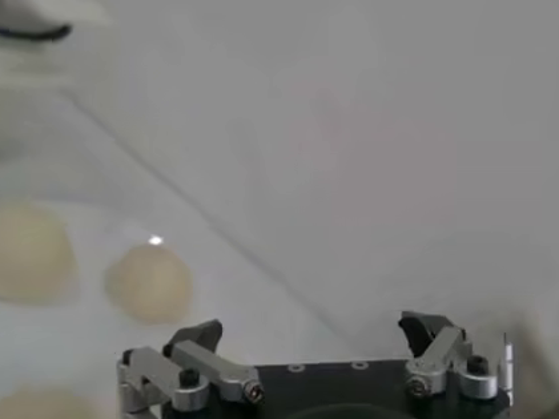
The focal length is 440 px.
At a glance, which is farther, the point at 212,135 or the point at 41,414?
the point at 212,135

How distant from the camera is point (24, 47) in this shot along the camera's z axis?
1.171 ft

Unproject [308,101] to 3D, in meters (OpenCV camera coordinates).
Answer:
(0.038, -0.143, 0.587)

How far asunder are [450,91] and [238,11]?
28.6 centimetres

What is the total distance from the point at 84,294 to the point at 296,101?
1.171 feet

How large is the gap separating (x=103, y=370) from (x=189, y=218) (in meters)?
0.298

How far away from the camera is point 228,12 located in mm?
570

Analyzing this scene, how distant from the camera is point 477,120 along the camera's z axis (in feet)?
1.816

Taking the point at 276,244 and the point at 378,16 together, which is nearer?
the point at 378,16

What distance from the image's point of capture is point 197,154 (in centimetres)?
64.1

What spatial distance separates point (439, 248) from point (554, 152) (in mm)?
189

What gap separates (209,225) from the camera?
629 millimetres

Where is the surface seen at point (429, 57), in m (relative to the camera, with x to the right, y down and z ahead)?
(0.185, -0.187, 0.542)

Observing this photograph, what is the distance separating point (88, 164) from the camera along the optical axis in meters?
0.562

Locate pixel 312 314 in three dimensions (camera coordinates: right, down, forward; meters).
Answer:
(0.045, 0.146, 0.605)

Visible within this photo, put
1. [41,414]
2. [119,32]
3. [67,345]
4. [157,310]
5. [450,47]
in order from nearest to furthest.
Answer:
[41,414] → [67,345] → [157,310] → [450,47] → [119,32]

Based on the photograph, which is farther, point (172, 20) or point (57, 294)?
point (172, 20)

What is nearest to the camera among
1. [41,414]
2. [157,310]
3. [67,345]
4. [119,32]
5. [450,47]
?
[41,414]

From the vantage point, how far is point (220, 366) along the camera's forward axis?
158 mm

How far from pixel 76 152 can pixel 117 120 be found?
0.328 ft

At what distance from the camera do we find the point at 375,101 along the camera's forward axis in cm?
57.1

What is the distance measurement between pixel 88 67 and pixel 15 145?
0.606 feet

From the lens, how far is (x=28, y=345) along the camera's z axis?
314 millimetres
